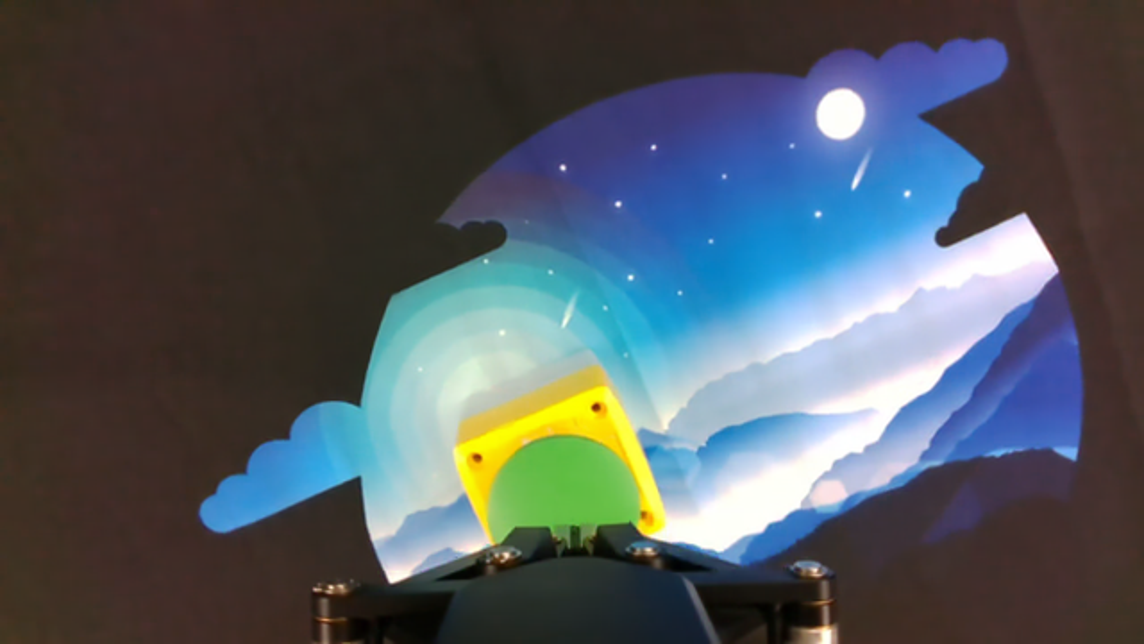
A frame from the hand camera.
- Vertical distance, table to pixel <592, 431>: 6.8cm
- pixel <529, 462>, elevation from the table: 8.6cm
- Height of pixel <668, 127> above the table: 0.0cm
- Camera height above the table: 37.3cm
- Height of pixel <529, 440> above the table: 7.0cm
